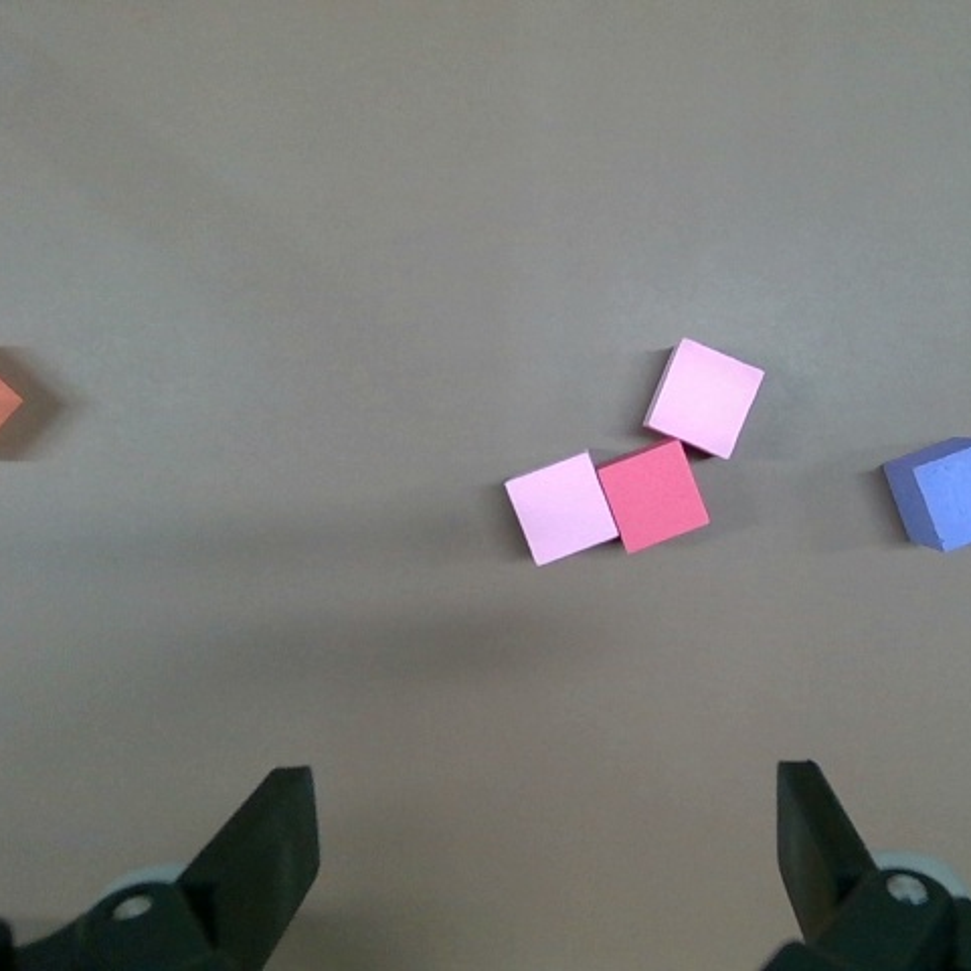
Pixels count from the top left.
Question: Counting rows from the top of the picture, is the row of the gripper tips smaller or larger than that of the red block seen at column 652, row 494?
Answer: larger

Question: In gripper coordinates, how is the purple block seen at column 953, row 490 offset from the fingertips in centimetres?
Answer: 25 cm to the right, 2 cm up, 36 cm forward

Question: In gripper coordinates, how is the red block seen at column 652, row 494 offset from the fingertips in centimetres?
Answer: 5 cm to the right, 1 cm up, 36 cm forward

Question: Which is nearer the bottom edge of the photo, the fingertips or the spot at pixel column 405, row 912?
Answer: the spot at pixel column 405, row 912

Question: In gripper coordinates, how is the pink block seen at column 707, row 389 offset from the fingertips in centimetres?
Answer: 8 cm to the right, 8 cm up, 36 cm forward

